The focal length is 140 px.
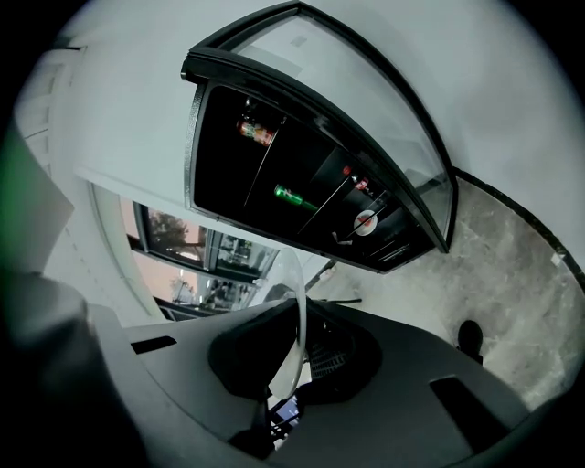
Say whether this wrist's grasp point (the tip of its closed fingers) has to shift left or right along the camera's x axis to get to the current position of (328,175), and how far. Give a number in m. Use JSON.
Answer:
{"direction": "right", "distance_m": 0.125}

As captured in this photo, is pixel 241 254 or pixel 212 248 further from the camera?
pixel 241 254

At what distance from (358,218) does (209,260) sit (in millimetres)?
1490

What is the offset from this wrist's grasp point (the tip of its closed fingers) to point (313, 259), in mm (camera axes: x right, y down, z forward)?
(120, 155, 994)

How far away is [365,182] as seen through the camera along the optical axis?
439 millimetres

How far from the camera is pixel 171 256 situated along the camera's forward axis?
1.23 meters

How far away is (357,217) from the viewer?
756 millimetres

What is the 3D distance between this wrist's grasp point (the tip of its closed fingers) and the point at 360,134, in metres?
0.24

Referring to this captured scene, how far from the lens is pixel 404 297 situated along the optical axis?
612mm

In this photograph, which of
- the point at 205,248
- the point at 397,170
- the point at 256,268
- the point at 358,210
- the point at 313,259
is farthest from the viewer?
the point at 256,268

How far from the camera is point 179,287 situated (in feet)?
5.34

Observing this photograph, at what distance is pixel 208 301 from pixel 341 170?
2669 millimetres

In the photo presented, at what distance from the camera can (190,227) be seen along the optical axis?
3.666 ft

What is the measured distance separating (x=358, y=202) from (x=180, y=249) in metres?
1.75

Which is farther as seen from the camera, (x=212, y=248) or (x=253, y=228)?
(x=212, y=248)

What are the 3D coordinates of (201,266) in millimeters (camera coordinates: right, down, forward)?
(-1154, 389, 1402)

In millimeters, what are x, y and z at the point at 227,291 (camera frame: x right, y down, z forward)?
(-1093, 869, 1850)

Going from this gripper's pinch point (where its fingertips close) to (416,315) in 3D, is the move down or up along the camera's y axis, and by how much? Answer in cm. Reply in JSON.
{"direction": "down", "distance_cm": 36.7}

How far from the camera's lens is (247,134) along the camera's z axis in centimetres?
33.0

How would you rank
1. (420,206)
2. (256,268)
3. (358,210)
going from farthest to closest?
(256,268), (358,210), (420,206)

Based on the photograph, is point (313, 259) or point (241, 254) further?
point (241, 254)

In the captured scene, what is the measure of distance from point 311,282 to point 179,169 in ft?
4.49

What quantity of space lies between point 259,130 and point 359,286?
1.03 m

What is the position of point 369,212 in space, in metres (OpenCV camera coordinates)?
(0.378, -0.113, 0.701)

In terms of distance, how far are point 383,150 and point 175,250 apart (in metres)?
1.90

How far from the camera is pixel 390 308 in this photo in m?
0.65

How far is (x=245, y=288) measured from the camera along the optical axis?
187.0 cm
